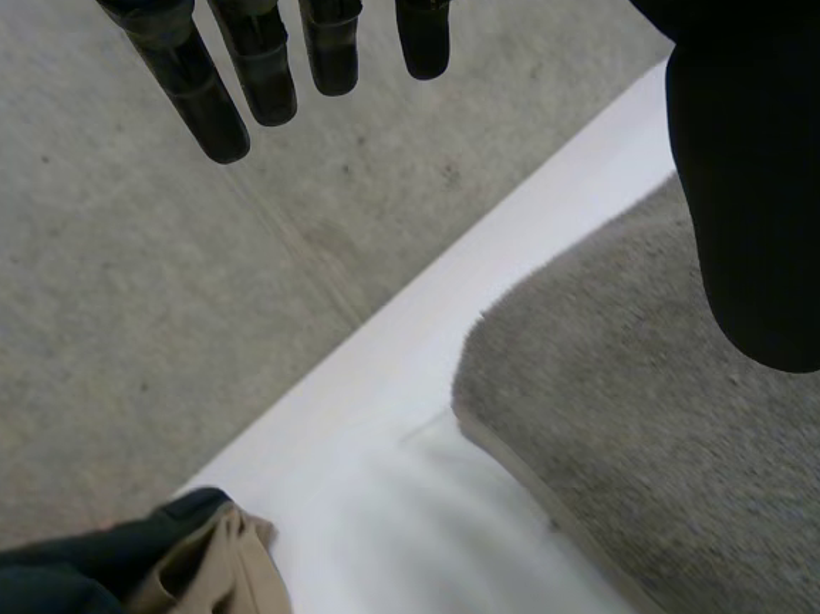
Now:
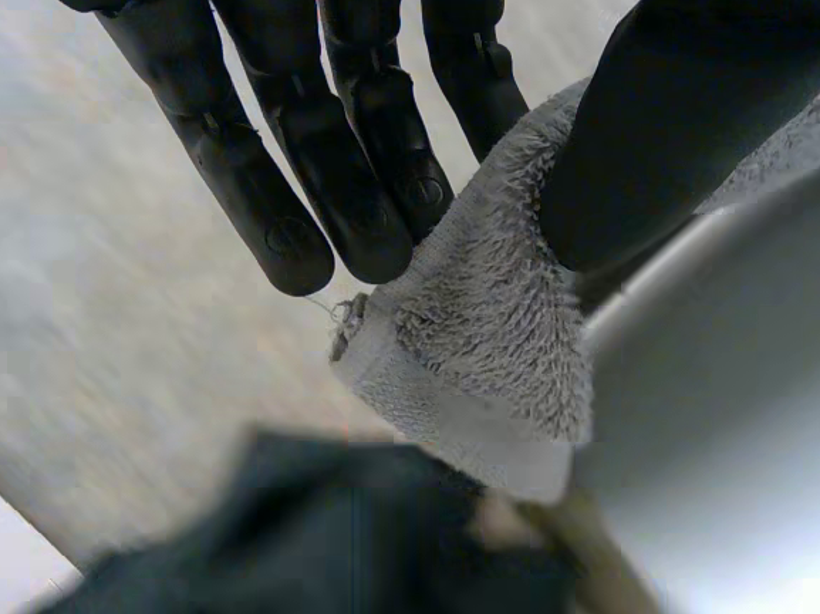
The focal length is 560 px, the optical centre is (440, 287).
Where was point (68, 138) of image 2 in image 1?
out of view
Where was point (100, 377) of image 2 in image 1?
out of view
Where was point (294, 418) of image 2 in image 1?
[38, 507]
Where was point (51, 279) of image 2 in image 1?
out of view
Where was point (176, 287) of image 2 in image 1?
out of view
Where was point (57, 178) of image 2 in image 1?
out of view
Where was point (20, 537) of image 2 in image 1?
out of view
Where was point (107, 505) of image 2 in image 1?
out of view
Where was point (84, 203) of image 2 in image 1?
out of view
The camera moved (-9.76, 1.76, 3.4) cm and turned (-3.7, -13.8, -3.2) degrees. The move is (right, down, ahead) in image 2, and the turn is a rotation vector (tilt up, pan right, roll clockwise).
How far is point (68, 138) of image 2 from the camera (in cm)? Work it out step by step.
In image 1: out of view, so can't triangulate
Depth by eye ≈ 47.5 cm
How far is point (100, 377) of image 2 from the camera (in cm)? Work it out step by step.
In image 1: out of view, so can't triangulate
Depth by eye ≈ 50.0 cm
